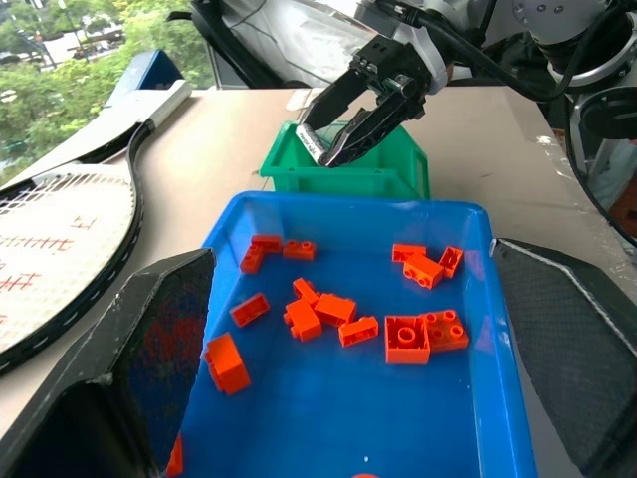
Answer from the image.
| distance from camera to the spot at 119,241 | 402 mm |
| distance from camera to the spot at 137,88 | 951 mm |
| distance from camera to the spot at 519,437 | 191 mm |
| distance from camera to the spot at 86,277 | 381 mm |
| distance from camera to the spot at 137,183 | 491 mm |
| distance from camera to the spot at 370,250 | 369 mm |
